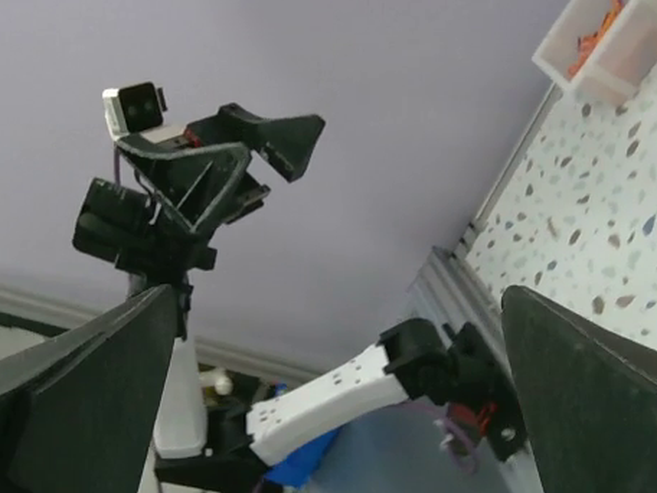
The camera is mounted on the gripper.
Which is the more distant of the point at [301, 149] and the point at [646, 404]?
the point at [301, 149]
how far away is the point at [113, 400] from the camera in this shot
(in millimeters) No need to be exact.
109mm
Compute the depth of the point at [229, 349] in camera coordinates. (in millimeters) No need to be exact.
994mm
